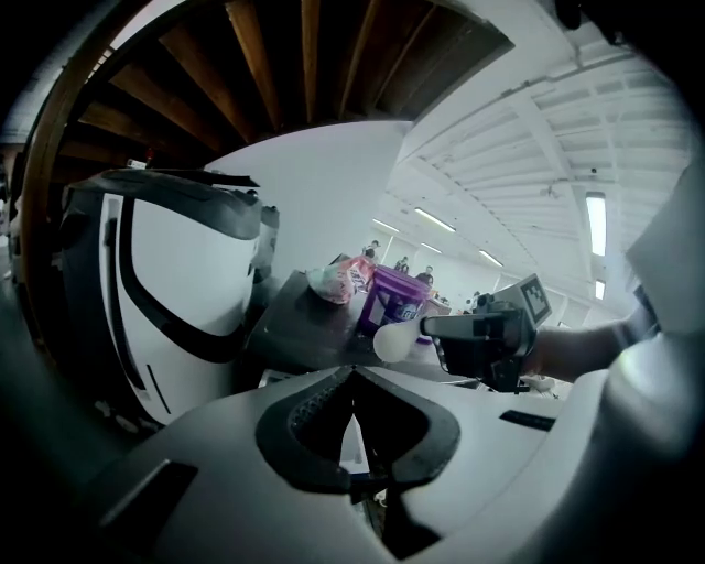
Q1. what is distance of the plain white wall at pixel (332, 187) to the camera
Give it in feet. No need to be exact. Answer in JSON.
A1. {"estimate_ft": 5}

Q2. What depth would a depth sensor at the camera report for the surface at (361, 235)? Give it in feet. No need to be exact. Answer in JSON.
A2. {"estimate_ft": 5}

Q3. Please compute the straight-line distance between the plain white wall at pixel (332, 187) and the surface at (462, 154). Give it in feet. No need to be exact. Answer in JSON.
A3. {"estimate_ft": 6}

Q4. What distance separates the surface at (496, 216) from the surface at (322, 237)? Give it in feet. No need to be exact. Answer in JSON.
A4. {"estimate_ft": 11}

